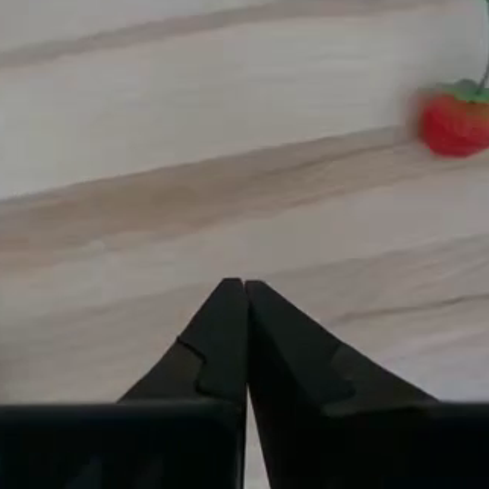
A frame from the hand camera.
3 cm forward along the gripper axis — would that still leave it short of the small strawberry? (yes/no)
Yes

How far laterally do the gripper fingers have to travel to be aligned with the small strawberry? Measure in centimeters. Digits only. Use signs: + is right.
+7.3

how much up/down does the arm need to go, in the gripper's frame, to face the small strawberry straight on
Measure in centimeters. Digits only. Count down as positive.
-3.6

